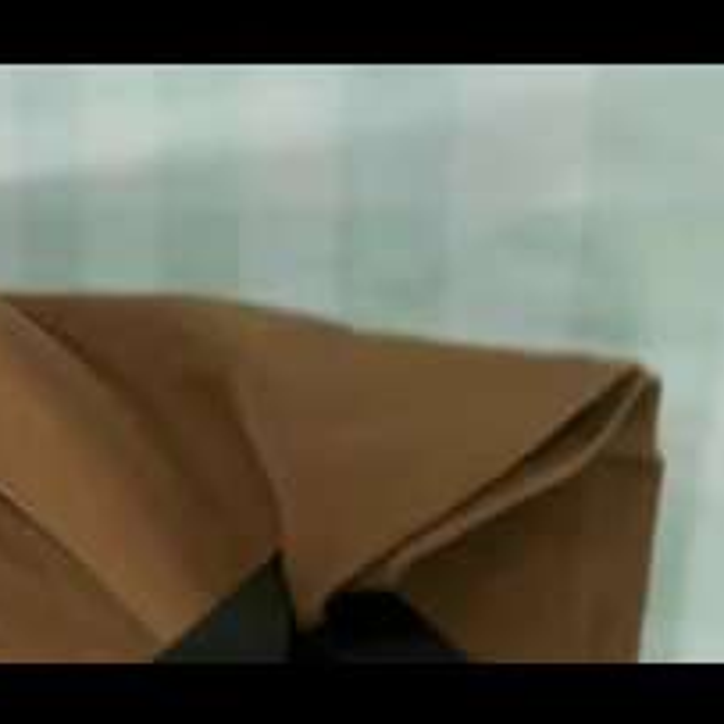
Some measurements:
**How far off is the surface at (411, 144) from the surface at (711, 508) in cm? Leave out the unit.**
13.9

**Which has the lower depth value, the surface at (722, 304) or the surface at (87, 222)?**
surface at (722, 304)

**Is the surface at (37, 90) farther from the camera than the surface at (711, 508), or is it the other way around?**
surface at (37, 90)

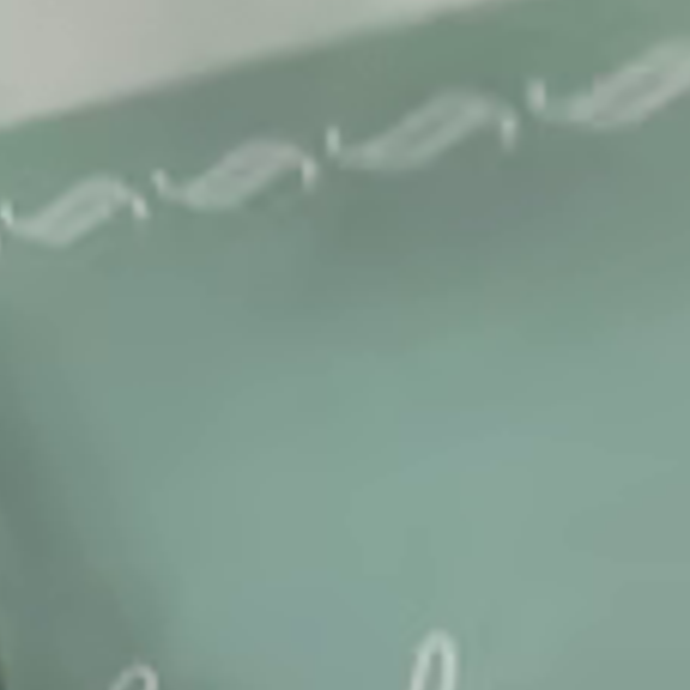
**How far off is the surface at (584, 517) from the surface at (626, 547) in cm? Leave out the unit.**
0.9

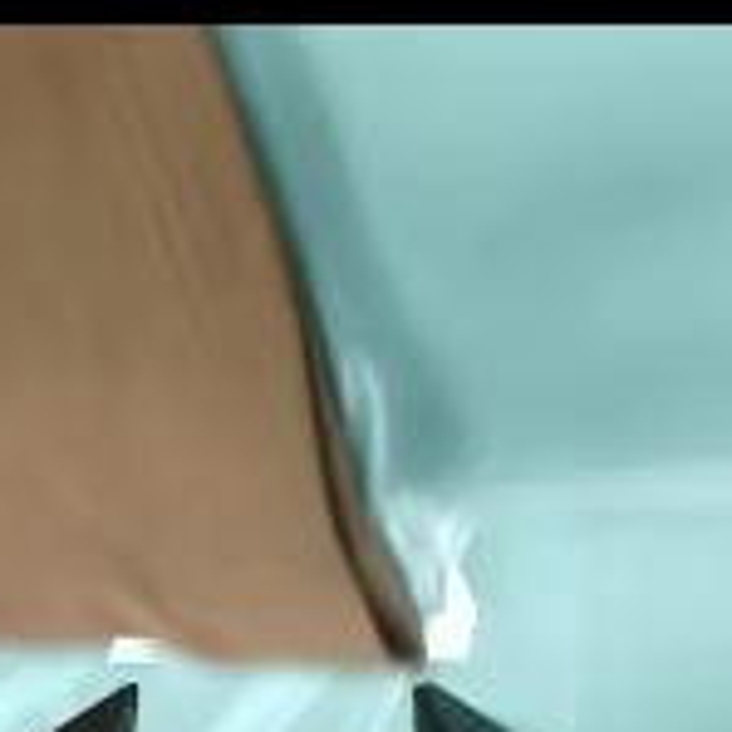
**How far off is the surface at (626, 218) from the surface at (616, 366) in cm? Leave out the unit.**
2.3

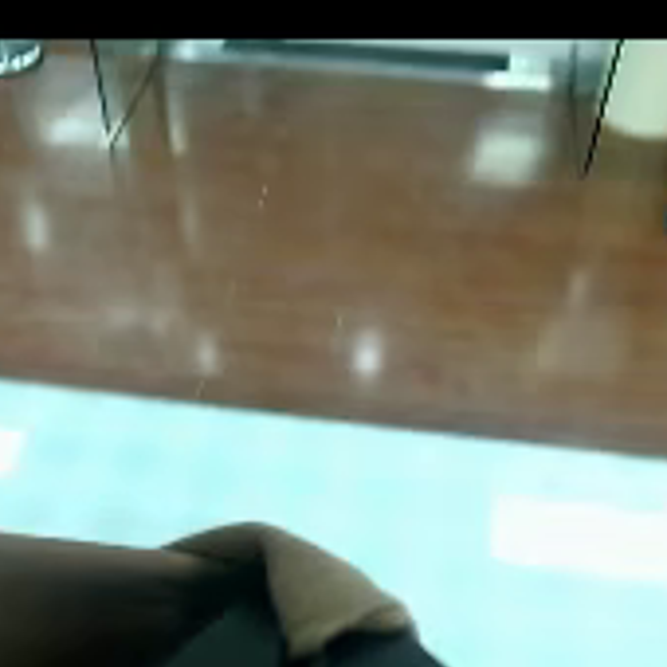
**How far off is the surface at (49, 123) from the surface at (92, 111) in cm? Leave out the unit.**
5.9

